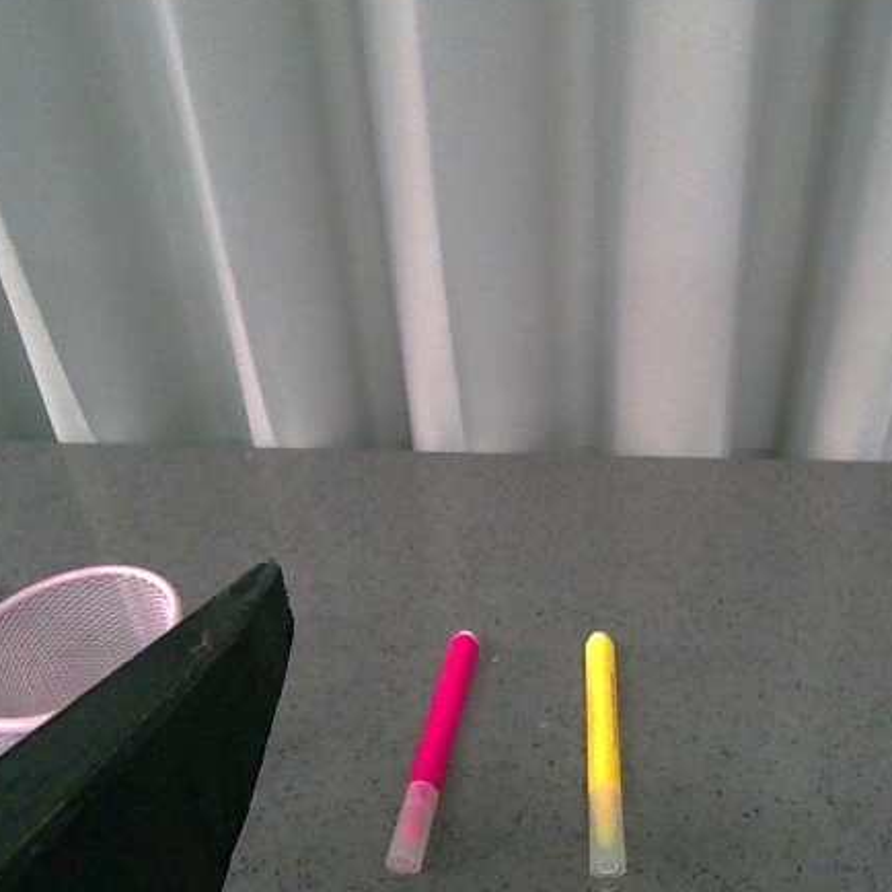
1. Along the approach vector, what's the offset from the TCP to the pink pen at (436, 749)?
184 mm
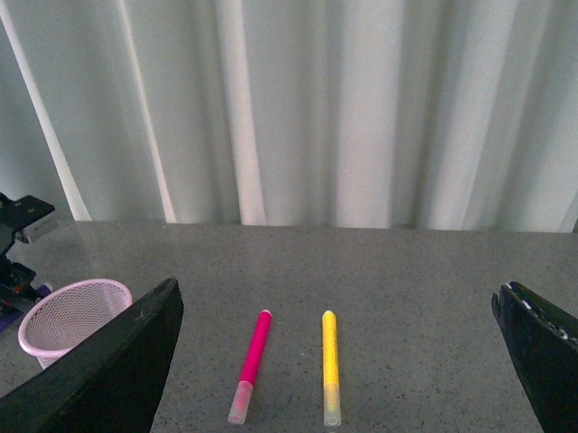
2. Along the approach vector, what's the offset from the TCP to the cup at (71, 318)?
171 mm
